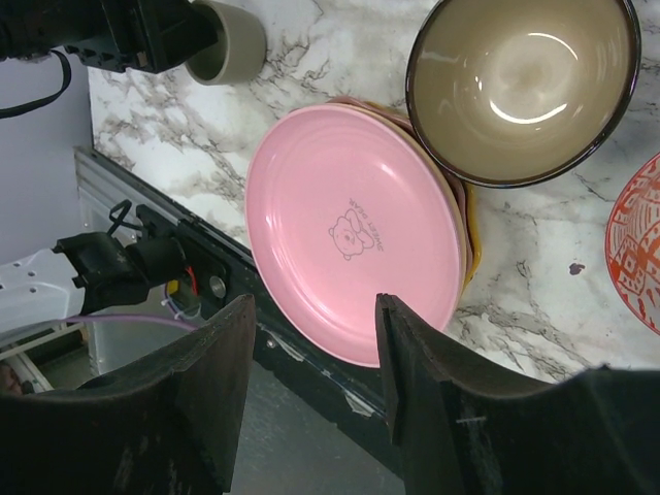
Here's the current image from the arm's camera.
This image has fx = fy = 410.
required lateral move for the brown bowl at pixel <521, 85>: Right.
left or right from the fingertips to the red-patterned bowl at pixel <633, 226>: Right.
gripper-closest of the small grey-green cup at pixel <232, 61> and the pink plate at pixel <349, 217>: The pink plate.
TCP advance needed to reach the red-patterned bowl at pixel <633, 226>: 6.5 cm.
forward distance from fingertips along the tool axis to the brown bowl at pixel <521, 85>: 15.4 cm.
